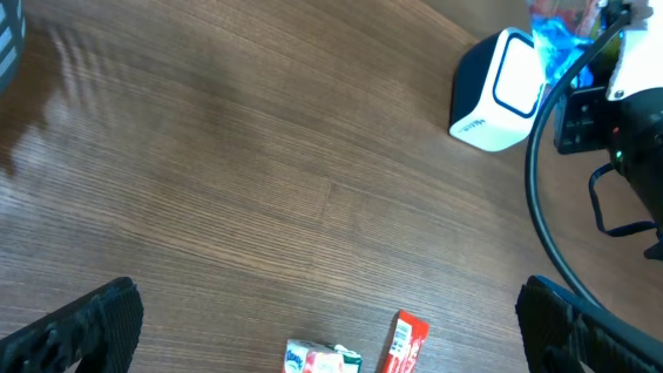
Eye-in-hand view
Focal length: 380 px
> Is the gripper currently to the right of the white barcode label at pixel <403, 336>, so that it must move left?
No
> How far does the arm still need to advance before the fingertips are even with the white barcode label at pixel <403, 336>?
18.6 cm
